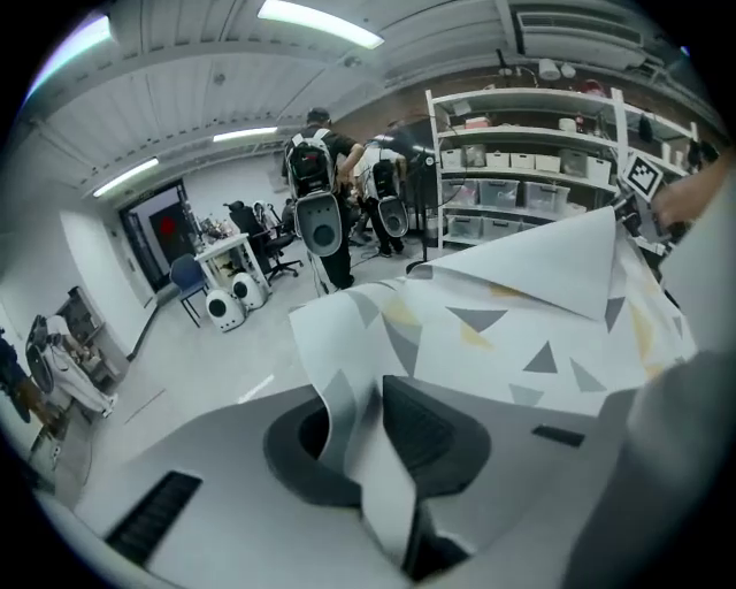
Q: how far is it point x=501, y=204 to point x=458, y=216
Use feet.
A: 1.8 ft
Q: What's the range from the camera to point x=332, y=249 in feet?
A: 4.2 ft
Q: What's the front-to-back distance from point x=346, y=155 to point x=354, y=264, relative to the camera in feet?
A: 4.1 ft
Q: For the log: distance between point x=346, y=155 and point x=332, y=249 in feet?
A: 2.4 ft
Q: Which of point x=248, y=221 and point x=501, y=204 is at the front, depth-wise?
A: Point x=501, y=204
